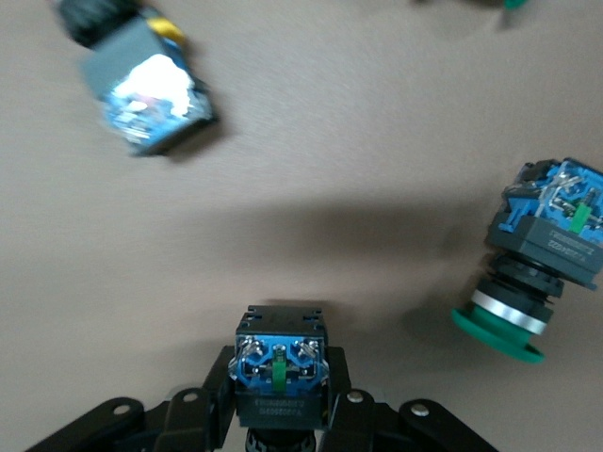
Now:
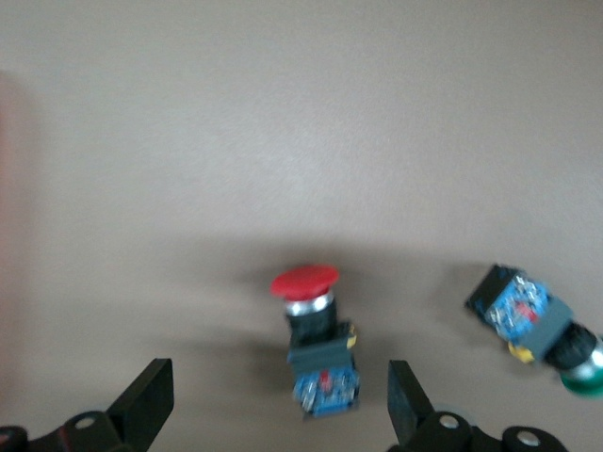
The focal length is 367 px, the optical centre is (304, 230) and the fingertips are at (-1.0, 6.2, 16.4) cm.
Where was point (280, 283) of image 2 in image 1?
out of view
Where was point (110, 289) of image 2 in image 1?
out of view
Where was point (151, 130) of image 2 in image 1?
out of view
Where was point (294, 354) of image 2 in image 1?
[88, 60]
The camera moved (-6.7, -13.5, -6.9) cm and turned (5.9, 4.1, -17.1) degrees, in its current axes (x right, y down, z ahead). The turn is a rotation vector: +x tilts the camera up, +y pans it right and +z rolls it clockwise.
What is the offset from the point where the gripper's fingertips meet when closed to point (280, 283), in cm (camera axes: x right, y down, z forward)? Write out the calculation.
Match in image 1: out of view, so can't triangulate
Depth: about 20.1 cm
Right of the camera = (x - centre x) * depth / focal length = (280 - 304) * 20.1 / 367 = -1.3 cm
Down from the camera = (y - centre y) * depth / focal length = (283 - 230) * 20.1 / 367 = 2.9 cm
From the fingertips = (right, down, depth) - fingertips = (-1.3, 2.9, 20.1) - (-1.0, 6.2, 16.4) = (-0.3, -3.3, 3.7) cm
Between the fingers? no
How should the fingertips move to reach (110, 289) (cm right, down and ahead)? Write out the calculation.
Match in image 1: out of view, so can't triangulate
Depth: about 22.4 cm
Right of the camera: about -12.0 cm
Down from the camera: about 3.7 cm
From the fingertips = (right, down, depth) - fingertips = (-12.0, 3.7, 22.4) - (-1.0, 6.2, 16.4) = (-11.0, -2.5, 6.0) cm
Between the fingers? no
